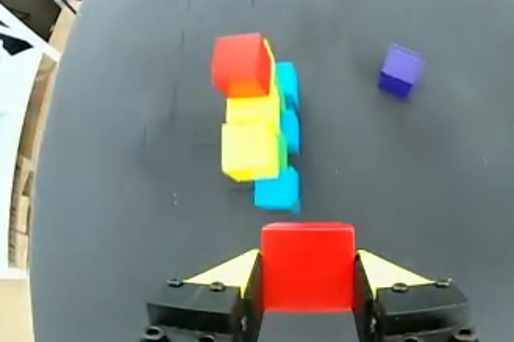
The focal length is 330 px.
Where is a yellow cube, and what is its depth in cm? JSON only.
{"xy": [249, 142], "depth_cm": 20.4}
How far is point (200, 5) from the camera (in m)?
0.36
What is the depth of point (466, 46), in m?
0.31
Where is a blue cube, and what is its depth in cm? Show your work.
Location: (277, 194)
Edge pixels: (255, 190), (299, 190)
Span in pixels = 299 − 255 = 44 px
Actual span ≈ 3.5 cm
Depth = focal length × actual span / span in pixels = 330 × 3.5 / 44 = 26.2 cm
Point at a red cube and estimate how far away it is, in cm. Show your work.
Location: (241, 61)
Edge pixels: (241, 35), (241, 97)
Span in pixels = 97 − 35 = 62 px
Actual span ≈ 3.9 cm
Depth = focal length × actual span / span in pixels = 330 × 3.9 / 62 = 20.8 cm
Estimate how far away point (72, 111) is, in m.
0.34
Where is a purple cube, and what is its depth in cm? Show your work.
Location: (402, 67)
Edge pixels: (383, 65), (418, 79)
Span in pixels = √((418 − 383)² + (79 − 65)²) = 38 px
Actual span ≈ 3.3 cm
Depth = focal length × actual span / span in pixels = 330 × 3.3 / 38 = 28.7 cm
